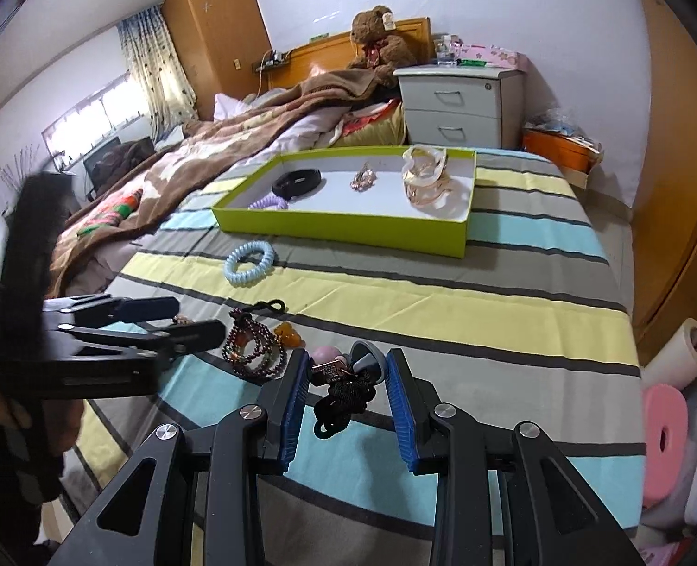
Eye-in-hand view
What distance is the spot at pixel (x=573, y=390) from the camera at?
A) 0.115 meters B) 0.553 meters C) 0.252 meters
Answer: A)
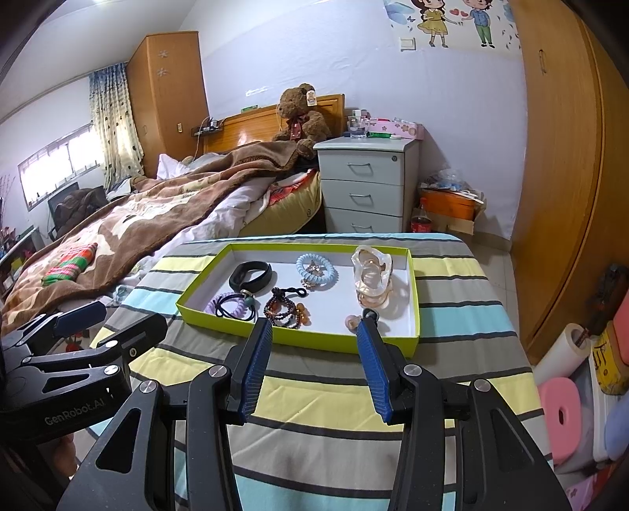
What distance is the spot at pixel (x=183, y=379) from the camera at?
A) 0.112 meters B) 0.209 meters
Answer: B)
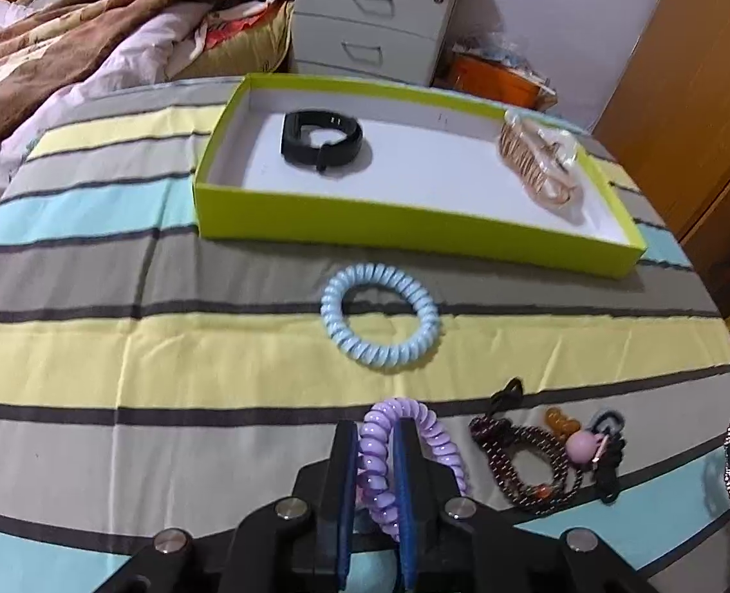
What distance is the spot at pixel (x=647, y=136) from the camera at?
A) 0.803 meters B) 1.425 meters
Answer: A)
